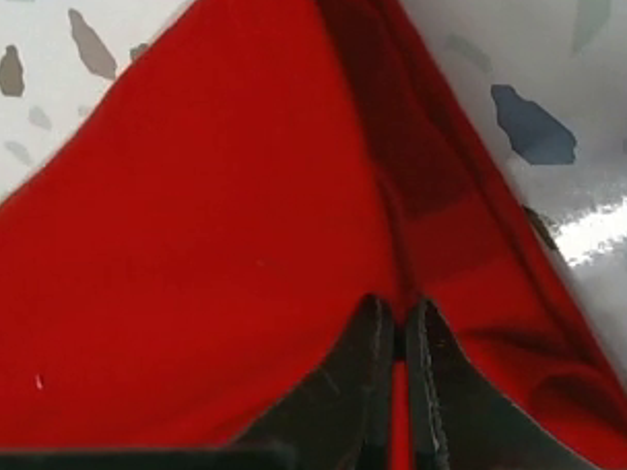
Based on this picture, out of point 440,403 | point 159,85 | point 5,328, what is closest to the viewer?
point 440,403

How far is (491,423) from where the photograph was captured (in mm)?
85

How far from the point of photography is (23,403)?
33.2cm

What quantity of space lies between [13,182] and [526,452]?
0.237 meters

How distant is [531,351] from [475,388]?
0.091 meters

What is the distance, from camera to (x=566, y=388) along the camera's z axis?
0.586ft

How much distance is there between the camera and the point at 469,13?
158 mm

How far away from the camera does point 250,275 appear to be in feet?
0.737

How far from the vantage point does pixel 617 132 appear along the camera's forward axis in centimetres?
15.2

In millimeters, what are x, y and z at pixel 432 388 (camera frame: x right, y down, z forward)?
(14, 18, 96)

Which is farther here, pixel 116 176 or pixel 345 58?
pixel 116 176

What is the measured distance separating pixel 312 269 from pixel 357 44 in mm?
63

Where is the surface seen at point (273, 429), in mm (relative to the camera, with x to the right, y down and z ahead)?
(-4, 20, 86)

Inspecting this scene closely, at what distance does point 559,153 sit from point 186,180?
0.343 ft

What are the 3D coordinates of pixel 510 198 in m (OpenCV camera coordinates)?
(0.042, -0.008, 0.171)

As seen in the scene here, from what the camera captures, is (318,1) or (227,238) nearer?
(318,1)

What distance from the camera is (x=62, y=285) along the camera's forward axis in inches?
11.04

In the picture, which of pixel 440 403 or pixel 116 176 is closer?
pixel 440 403

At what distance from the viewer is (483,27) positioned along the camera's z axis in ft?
0.518

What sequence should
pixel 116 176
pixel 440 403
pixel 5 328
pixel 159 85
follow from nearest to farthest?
1. pixel 440 403
2. pixel 159 85
3. pixel 116 176
4. pixel 5 328

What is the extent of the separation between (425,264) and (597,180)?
0.145 ft

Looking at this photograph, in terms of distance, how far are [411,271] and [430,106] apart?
1.54 inches

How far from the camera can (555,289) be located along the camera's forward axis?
0.571ft
